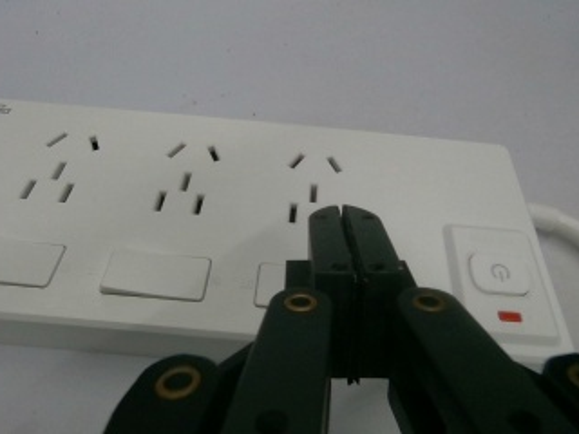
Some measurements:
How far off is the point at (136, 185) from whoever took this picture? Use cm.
13.4

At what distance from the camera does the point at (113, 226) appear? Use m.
0.124

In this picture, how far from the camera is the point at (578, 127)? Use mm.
197

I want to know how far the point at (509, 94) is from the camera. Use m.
0.210

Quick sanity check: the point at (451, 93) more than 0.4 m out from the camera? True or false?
False.

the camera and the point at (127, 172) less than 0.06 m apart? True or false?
False.

